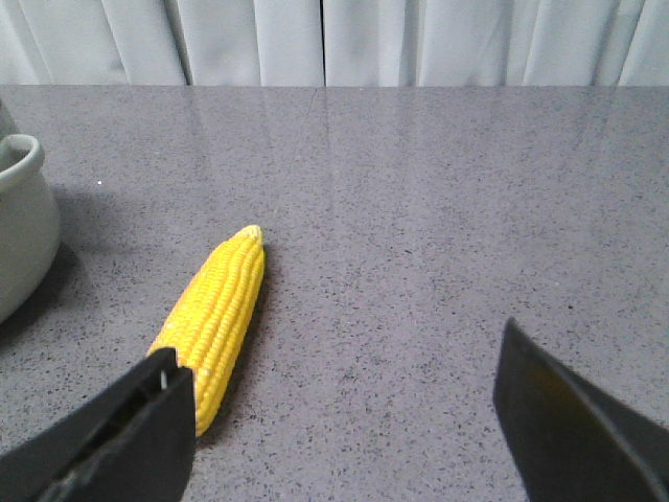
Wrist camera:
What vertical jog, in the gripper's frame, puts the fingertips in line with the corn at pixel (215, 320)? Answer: 3.4 inches down
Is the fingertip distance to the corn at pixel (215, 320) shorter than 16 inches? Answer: Yes
